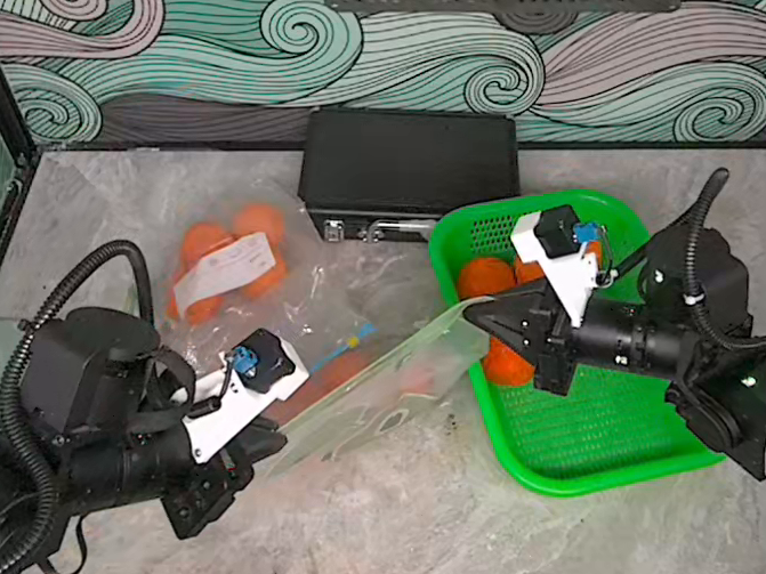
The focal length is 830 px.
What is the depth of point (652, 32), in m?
1.133
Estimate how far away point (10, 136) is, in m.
1.226
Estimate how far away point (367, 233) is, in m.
1.081
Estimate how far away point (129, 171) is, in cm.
121.9
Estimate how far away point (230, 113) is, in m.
1.229
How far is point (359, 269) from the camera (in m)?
1.096
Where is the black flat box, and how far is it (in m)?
(347, 160), 1.146 m
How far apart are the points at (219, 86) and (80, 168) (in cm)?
23.5
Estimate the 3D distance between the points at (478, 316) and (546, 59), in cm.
56.5
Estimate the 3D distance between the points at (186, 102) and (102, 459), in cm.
80.1
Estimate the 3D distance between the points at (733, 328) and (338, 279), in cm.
57.2
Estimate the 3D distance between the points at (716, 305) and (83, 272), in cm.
41.5
